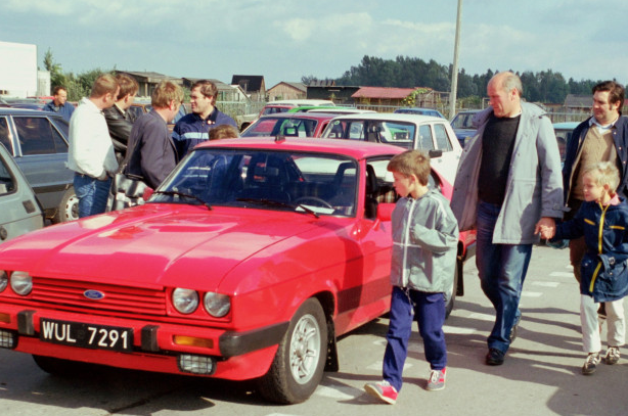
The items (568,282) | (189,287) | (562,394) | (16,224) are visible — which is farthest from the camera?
(568,282)

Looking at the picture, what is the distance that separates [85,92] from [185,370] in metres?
65.5

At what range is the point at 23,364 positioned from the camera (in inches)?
266

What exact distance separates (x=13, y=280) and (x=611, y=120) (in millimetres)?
4577

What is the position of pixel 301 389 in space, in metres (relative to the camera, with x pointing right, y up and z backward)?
(-0.08, -1.09, -5.75)

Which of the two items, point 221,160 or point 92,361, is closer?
point 92,361

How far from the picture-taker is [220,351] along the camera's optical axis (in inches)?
200

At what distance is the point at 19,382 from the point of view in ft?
20.6

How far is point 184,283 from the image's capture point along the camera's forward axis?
5.21m

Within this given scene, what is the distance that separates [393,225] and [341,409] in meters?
1.17

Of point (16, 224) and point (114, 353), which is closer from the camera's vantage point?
point (114, 353)

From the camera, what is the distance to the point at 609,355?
6.80m

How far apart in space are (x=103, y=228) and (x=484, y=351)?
9.74ft

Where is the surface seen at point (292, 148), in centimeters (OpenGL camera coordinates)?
(-15, 41, -678)

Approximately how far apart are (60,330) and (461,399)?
2.44 metres

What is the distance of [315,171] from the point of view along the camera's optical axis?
671cm

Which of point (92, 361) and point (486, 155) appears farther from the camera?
point (486, 155)

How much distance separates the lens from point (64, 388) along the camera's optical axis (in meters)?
6.14

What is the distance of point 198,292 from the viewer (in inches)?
204

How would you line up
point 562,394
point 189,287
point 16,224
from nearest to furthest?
point 189,287 < point 562,394 < point 16,224

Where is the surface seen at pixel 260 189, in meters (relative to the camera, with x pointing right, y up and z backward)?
(-0.36, 0.12, -6.68)

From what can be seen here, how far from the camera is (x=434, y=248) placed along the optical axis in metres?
5.71

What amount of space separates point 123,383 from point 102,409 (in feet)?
1.79
